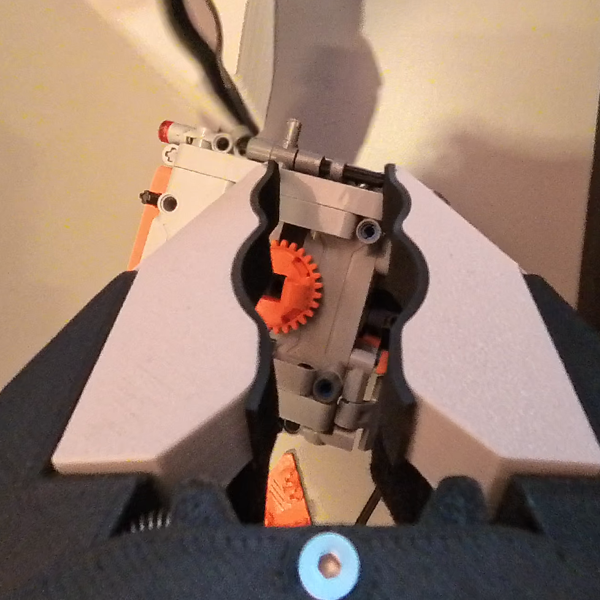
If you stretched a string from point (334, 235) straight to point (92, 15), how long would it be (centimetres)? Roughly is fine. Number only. 23
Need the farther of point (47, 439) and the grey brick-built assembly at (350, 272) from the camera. grey brick-built assembly at (350, 272)
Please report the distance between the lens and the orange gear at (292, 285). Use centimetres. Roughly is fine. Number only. 15
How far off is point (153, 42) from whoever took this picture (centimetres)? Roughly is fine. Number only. 13
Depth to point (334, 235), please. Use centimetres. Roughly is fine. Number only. 14
